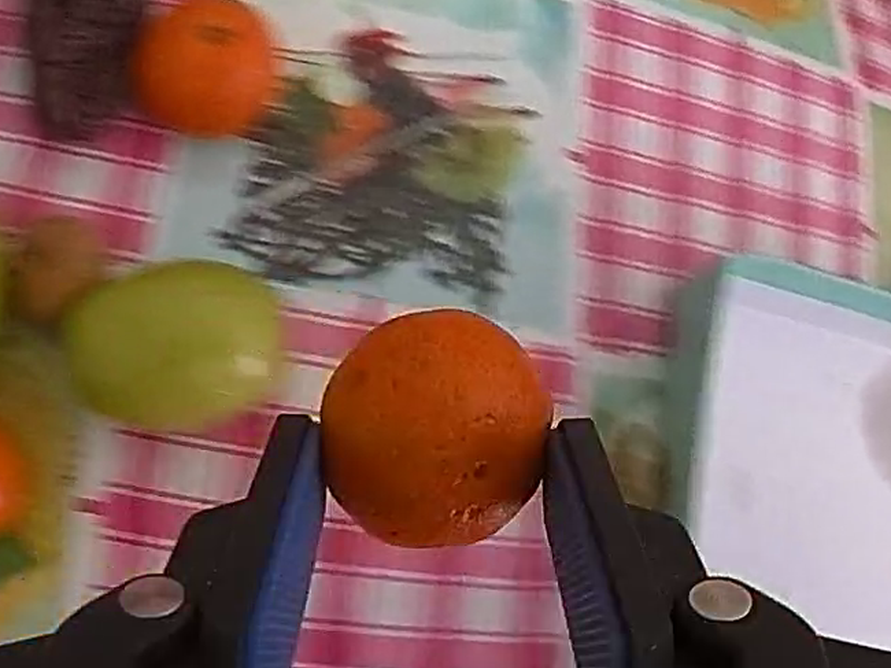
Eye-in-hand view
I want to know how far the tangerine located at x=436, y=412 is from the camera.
0.113 m
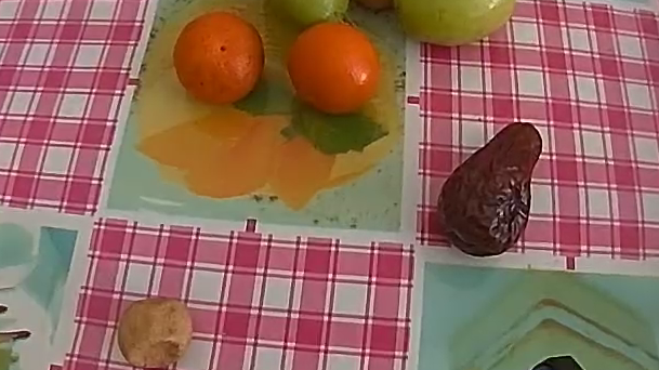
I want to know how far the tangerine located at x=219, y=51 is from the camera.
0.252 m
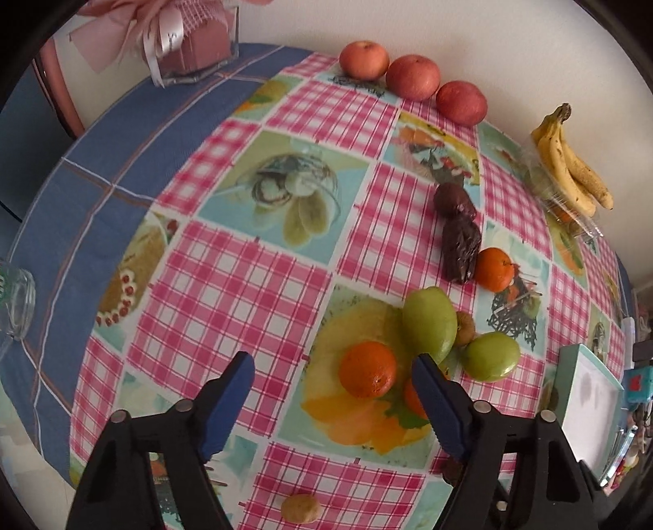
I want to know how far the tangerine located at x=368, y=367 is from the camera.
0.136 m
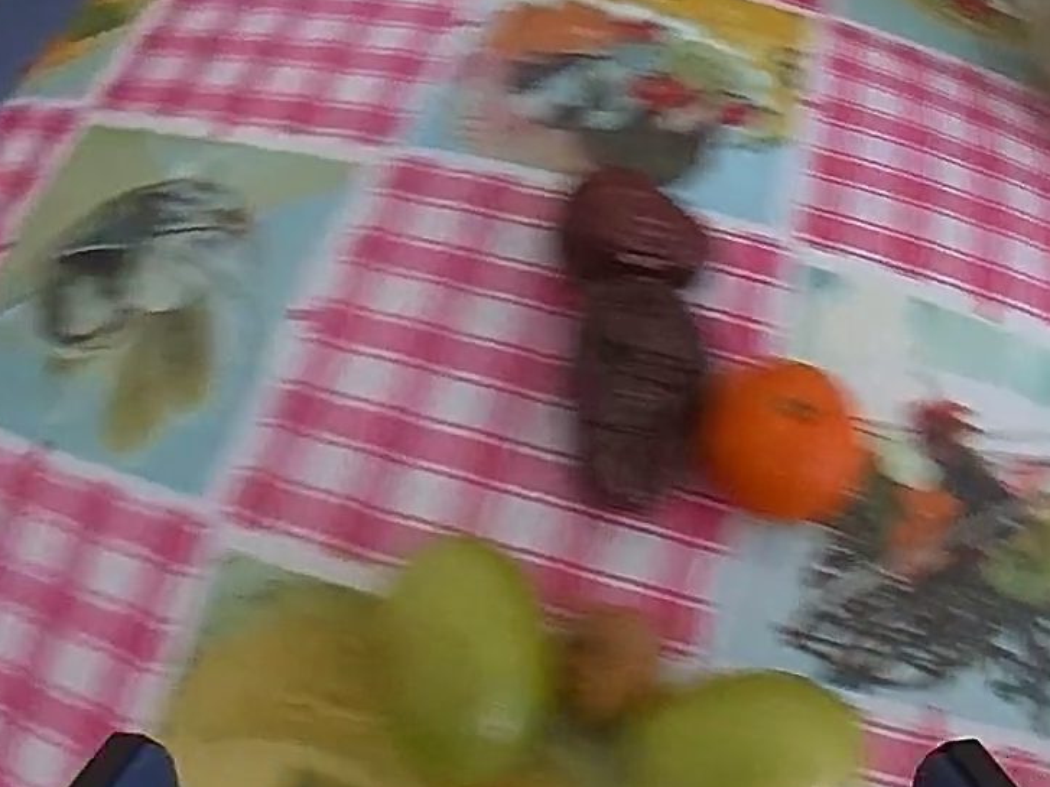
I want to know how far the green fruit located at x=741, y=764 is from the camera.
0.162 m
